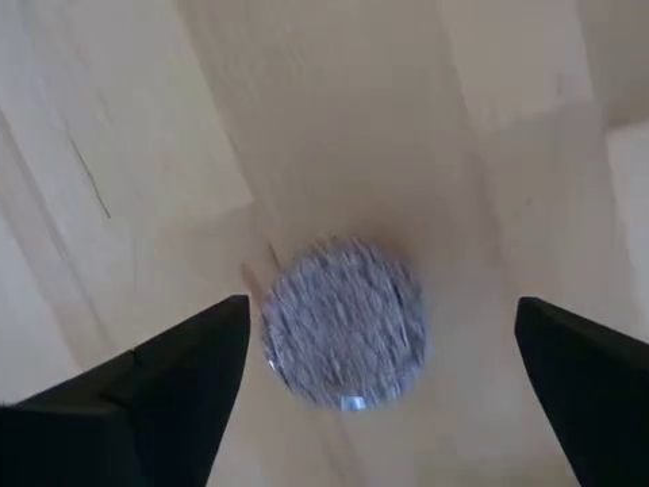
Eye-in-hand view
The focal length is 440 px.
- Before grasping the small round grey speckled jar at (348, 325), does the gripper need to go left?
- Yes
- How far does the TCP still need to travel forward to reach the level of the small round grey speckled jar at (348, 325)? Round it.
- Depth-wise, along the approach, the small round grey speckled jar at (348, 325) lies in front of the fingers by 4cm.
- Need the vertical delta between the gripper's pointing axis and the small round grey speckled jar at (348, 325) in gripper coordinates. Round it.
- To line the gripper up with the small round grey speckled jar at (348, 325) in its own frame, it must move 3cm down.
